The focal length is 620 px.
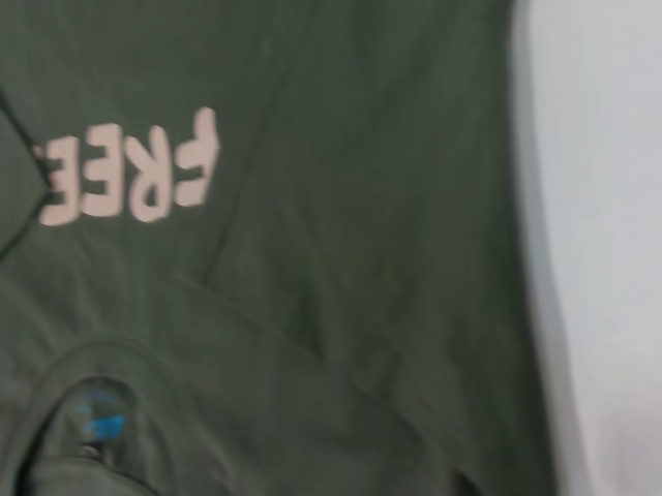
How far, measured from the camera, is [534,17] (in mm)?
237

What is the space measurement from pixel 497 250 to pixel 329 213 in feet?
0.258

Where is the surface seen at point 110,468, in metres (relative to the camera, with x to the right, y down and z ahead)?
(-0.124, 0.120, 0.347)

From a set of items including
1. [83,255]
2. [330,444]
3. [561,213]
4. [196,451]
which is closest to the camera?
[561,213]

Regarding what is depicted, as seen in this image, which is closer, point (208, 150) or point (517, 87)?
point (517, 87)

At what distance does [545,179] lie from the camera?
0.757ft

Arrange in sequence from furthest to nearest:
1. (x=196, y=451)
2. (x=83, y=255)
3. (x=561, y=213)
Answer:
1. (x=83, y=255)
2. (x=196, y=451)
3. (x=561, y=213)

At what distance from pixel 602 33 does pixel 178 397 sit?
0.830 feet

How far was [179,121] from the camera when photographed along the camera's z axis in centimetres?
33.9

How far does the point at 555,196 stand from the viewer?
0.749ft

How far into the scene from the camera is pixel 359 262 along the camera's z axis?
26.9cm

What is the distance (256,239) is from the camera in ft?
0.993

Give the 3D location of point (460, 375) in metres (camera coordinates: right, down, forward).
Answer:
(0.047, 0.048, 0.241)

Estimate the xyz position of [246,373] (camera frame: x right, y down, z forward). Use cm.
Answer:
(-4.3, 5.9, 30.0)

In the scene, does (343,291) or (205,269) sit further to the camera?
(205,269)

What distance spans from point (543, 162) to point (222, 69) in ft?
0.572

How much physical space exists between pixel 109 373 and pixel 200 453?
8.0 cm

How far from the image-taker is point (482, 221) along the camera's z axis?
24.1cm

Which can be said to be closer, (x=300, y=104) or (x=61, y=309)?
(x=300, y=104)

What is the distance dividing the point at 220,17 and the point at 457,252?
18.2 centimetres

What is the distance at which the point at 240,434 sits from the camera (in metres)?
0.299

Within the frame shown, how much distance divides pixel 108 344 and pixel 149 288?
1.77 inches

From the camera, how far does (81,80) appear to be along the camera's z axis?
0.390 meters
